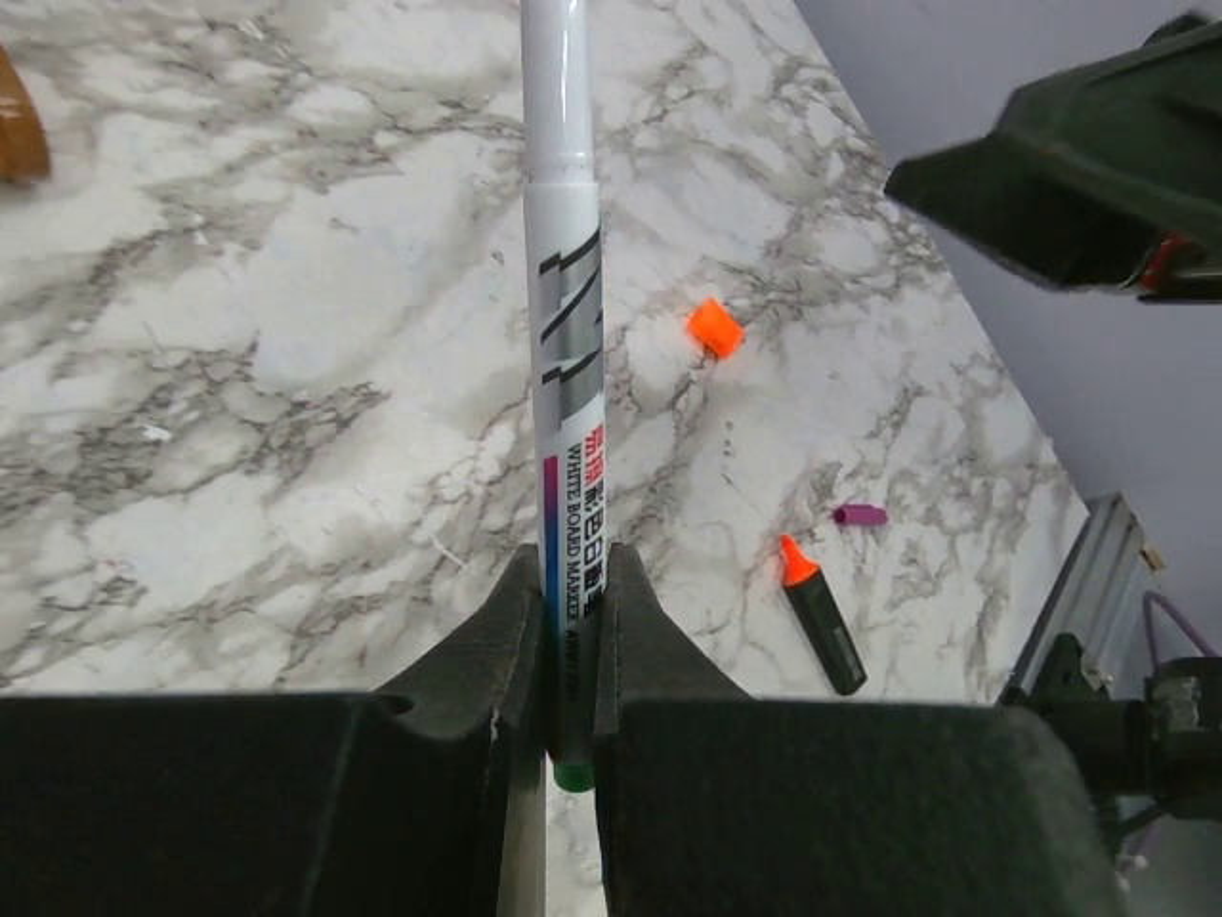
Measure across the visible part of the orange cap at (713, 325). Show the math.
Physical span ≈ 3.3 cm
Endpoints: (696, 309), (736, 348)
Span in the image = √((736 − 696)² + (348 − 309)²) = 56 px
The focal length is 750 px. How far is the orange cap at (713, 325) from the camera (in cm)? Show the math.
Depth = focal length × physical span ÷ span in the image = 750 × 3.3 ÷ 56 = 44.2 cm
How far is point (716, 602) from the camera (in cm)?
40.3
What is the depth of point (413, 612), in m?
0.308
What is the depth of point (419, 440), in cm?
33.2
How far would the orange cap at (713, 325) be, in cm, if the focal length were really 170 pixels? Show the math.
Depth = focal length × physical span ÷ span in the image = 170 × 3.3 ÷ 56 = 10.0 cm
